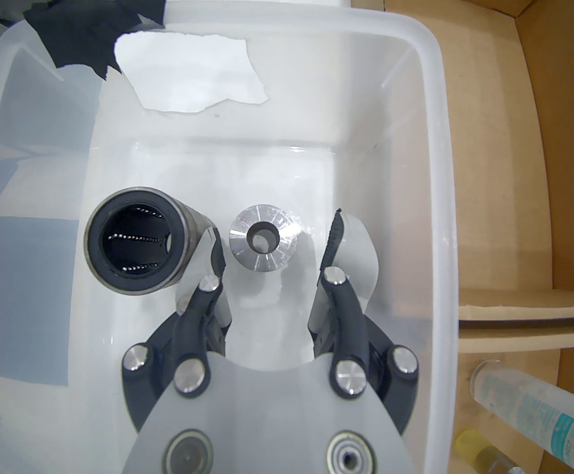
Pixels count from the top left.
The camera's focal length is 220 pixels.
* **measured depth of the steel cylindrical bearing @ (134, 240) (cm):** 11.7
* **estimated 3D distance, the steel cylindrical bearing @ (134, 240) to the spot at (471, 313) (cm):** 18.3
* **the spot at (432, 200) camera range (cm):** 7.9
* **the spot at (132, 163) depth (cm):** 17.1
* **farthest of the spot at (468, 222) and the spot at (91, 102):** spot at (468, 222)
* **straight-line distance the spot at (454, 65) to the spot at (282, 336) (cm):** 29.5
* **real distance the spot at (432, 200) to the spot at (132, 163) (cm):** 20.6
* **range to the spot at (282, 336) (cm):** 16.5
